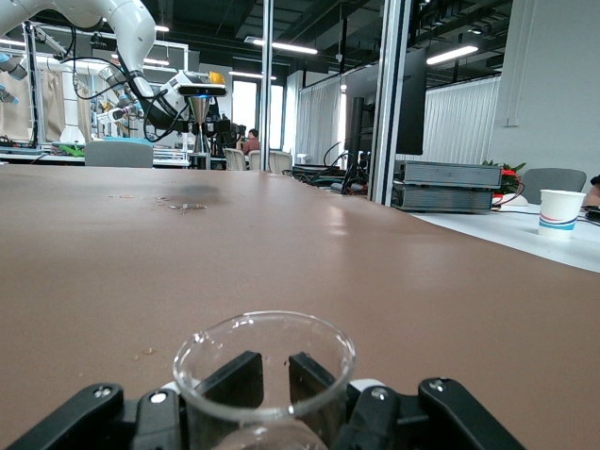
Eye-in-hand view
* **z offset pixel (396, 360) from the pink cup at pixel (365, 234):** No pink cup in view.
* **cup pixel:** (264, 361)
